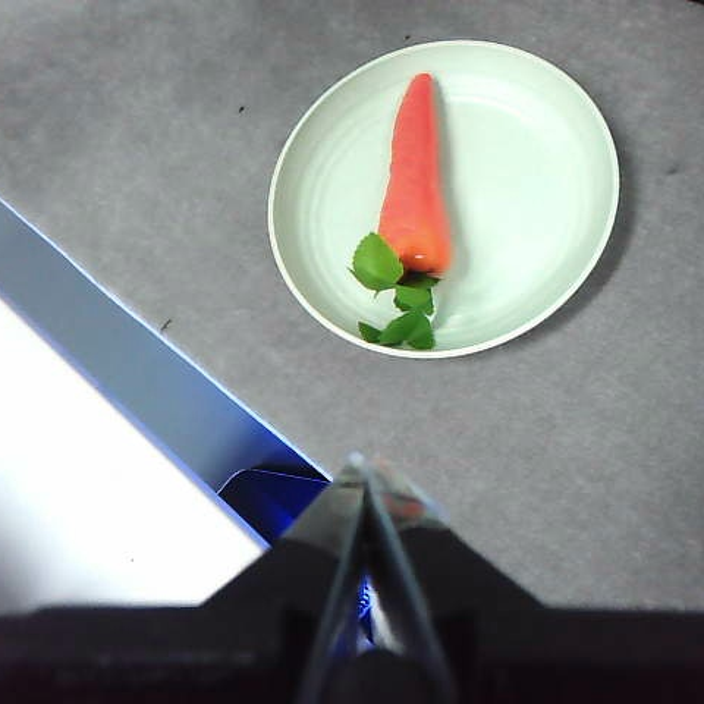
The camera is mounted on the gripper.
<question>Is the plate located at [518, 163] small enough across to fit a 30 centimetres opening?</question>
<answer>Yes.</answer>
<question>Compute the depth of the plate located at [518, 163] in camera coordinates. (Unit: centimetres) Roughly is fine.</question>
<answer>About 39 centimetres.</answer>
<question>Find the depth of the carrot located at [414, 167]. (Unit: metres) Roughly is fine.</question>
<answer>About 0.37 metres.</answer>
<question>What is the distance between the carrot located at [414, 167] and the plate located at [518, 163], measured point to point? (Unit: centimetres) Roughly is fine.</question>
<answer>About 7 centimetres.</answer>
